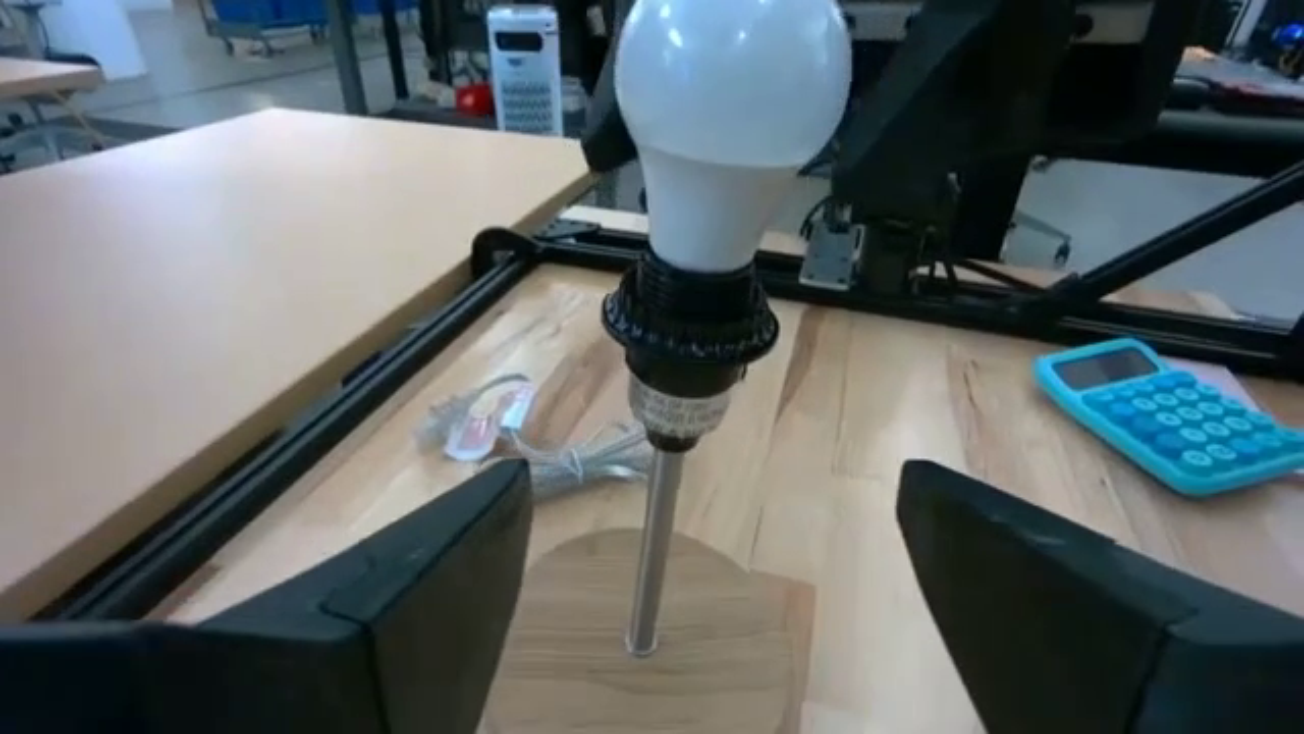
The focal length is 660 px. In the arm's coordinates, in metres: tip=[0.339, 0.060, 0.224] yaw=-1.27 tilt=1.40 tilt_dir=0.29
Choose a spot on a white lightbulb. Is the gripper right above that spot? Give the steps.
White lightbulb: at (728, 113)
Spot straight below the gripper: below the picture
Gap right in the picture ≈ 0.001 m
Gap up in the picture ≈ 0.052 m
Picture right, in the arm's axes = (cos(yaw), sin(yaw)) = (cos(-1.27), sin(-1.27)) = (0.296, -0.955)
Picture up, in the arm's axes = (-sin(yaw), cos(yaw)) = (0.955, 0.296)
Move = gap right × picture right + gap up × picture up = 0.001 × (0.296, -0.955) + 0.052 × (0.955, 0.296) = (0.050, 0.014) m
New position = tip + move = (0.339, 0.060) + (0.050, 0.014) = (0.389, 0.074) m
Length of the move = √(0.050² + 0.014²) = 0.052 m
Lined up (within 0.02 m)? 0.052 ≥ 0.02, so no
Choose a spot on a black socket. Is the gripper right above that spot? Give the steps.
Black socket: at (689, 335)
Spot straight below the gripper: below the picture
Gap right in the picture ≈ -0.003 m
Gap up in the picture ≈ 0.058 m
Picture right, in the arm's axes = (cos(yaw), sin(yaw)) = (cos(-1.27), sin(-1.27)) = (0.296, -0.955)
Picture up, in the arm's axes = (-sin(yaw), cos(yaw)) = (0.955, 0.296)
Move = gap right × picture right + gap up × picture up = -0.003 × (0.296, -0.955) + 0.058 × (0.955, 0.296) = (0.055, 0.020) m
New position = tip + move = (0.339, 0.060) + (0.055, 0.020) = (0.394, 0.080) m
Length of the move = √(0.055² + 0.020²) = 0.059 m
Lined up (within 0.02 m)? 0.059 ≥ 0.02, so no
